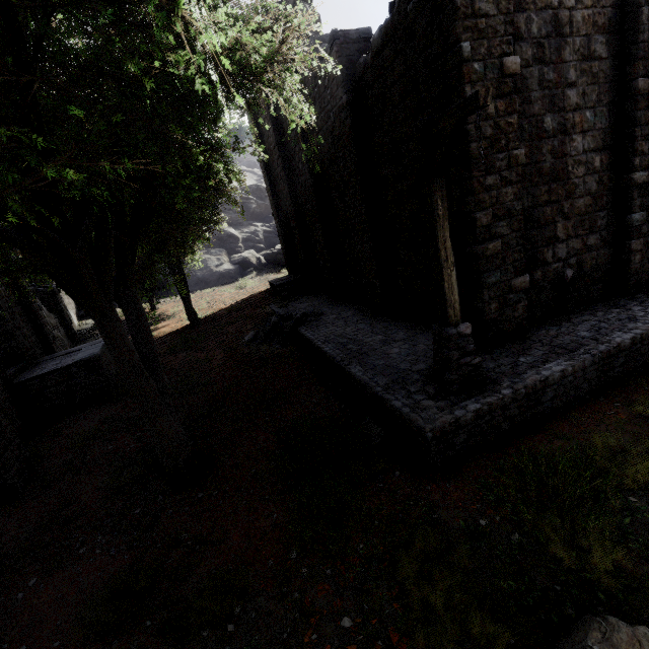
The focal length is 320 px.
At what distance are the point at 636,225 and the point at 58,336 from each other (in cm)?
2347

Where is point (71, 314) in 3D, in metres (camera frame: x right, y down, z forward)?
(-18.02, -0.69, 23.11)

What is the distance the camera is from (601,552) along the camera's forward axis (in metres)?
3.77

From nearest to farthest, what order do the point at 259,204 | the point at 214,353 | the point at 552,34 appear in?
the point at 552,34, the point at 214,353, the point at 259,204

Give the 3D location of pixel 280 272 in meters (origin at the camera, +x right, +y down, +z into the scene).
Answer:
(-4.08, -4.83, 30.00)

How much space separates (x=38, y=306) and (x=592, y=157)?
20391mm

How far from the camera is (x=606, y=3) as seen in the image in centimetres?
705

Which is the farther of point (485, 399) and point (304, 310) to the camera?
point (304, 310)

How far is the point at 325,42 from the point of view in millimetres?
11945

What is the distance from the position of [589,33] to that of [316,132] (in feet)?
30.8

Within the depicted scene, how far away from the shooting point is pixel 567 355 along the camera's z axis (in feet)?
21.7

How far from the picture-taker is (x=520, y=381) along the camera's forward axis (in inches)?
234

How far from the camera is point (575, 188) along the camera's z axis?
7836 millimetres

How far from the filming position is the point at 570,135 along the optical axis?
747 centimetres

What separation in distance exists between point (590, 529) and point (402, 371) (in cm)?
420

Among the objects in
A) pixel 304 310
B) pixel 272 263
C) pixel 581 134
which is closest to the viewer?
pixel 581 134

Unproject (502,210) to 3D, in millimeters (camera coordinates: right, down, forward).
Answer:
(3807, -2440, 6941)

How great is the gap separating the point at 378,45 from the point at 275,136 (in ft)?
36.5

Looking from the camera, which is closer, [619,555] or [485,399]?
[619,555]

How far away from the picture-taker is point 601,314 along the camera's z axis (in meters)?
8.02

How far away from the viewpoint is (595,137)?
772 centimetres

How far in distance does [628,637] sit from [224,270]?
30958 mm
